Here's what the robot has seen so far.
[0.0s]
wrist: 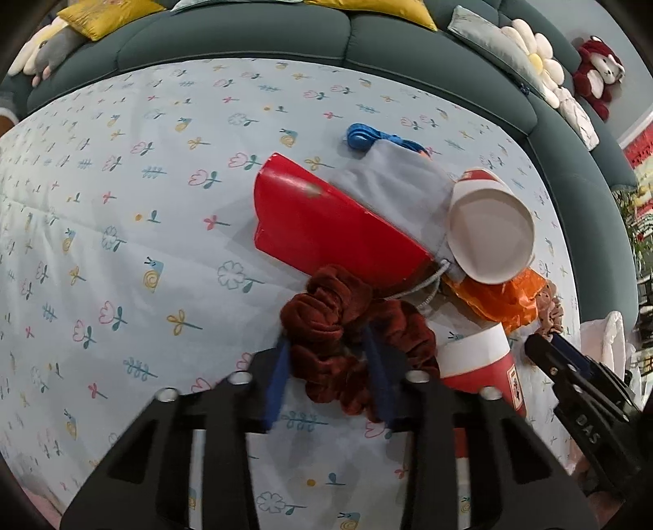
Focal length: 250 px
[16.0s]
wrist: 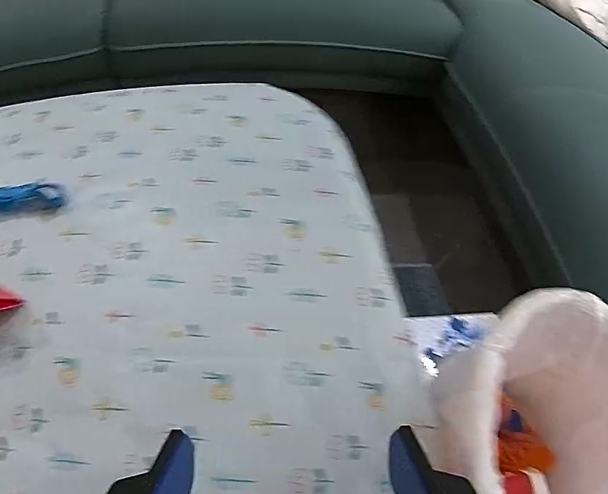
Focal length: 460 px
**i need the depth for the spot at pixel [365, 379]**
27.9 centimetres

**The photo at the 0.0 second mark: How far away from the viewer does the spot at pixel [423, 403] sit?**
6.4 centimetres

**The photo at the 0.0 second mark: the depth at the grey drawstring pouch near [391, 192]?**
13.6 centimetres

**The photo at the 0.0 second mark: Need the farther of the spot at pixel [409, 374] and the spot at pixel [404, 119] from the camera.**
the spot at pixel [404, 119]

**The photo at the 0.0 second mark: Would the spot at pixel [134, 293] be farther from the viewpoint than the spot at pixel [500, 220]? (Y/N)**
Y

